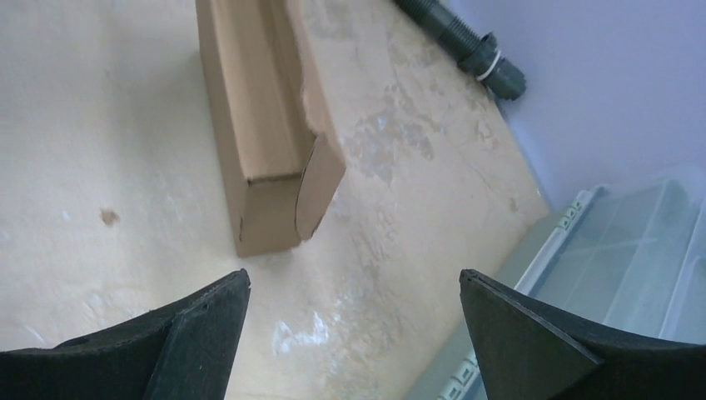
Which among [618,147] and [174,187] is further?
[618,147]

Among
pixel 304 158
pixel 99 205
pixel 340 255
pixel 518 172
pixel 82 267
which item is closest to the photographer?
pixel 304 158

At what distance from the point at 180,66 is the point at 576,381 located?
1.528 ft

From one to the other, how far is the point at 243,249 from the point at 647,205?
0.40 meters

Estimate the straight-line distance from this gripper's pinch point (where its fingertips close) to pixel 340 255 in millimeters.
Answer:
266

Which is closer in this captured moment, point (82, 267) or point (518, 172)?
point (82, 267)

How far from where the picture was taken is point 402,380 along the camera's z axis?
39.0 cm

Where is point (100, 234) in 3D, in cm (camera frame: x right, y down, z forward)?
(-23.7, 2.7, 32.6)

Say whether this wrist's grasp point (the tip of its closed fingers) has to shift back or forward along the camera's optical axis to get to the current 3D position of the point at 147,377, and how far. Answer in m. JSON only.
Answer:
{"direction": "back", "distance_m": 0.073}

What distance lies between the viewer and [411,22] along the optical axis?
1.968 ft

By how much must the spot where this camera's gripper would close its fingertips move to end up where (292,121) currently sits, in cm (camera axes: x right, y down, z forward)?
(-4.0, -7.8, 7.8)

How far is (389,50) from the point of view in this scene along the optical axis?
0.56m

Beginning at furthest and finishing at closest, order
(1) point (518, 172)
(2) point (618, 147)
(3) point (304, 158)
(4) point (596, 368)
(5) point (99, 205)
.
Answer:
(1) point (518, 172)
(2) point (618, 147)
(5) point (99, 205)
(3) point (304, 158)
(4) point (596, 368)

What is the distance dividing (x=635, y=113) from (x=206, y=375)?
0.59m

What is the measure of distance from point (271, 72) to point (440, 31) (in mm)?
438

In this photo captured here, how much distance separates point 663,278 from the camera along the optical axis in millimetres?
281

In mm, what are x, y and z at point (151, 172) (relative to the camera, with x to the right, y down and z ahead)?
(-210, -32, 362)

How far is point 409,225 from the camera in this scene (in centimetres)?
46.1

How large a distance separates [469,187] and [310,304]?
0.939 ft

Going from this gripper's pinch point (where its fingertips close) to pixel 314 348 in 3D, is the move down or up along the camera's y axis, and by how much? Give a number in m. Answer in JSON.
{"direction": "down", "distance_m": 0.120}

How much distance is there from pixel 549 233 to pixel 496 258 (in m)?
0.09

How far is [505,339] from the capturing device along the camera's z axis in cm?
10.4

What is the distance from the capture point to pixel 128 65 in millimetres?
389

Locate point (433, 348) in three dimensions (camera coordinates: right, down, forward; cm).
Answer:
(8.5, 16.6, 41.6)

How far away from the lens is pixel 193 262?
0.35 m

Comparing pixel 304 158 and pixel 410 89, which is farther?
pixel 410 89

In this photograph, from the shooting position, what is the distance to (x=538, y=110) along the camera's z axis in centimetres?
59.1
